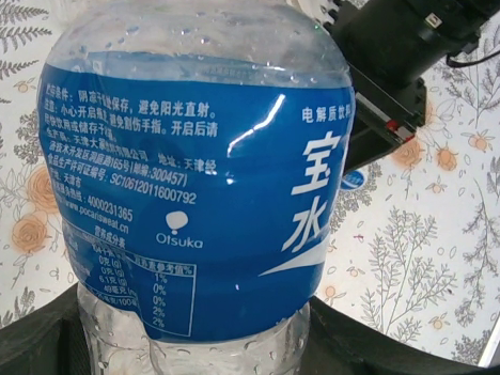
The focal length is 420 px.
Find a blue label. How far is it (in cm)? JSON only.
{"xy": [196, 187], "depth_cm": 6.3}
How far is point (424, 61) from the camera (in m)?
0.234
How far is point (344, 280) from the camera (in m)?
0.350
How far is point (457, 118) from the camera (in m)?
0.382
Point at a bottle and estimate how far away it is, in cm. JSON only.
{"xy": [196, 99], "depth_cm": 5.9}
